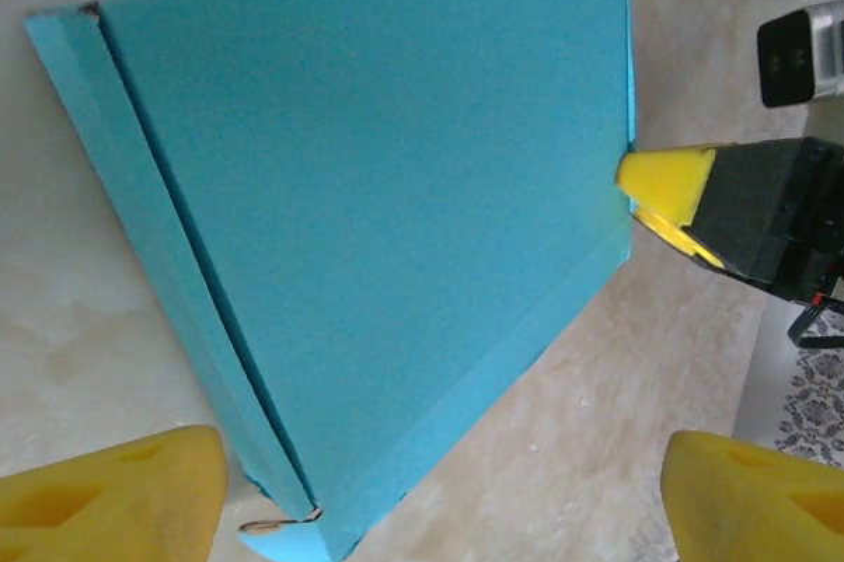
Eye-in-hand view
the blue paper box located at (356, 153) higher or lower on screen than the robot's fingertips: higher
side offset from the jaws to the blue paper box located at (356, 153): left 2.3 cm
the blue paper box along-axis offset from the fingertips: 7.0 cm
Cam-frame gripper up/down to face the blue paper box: up
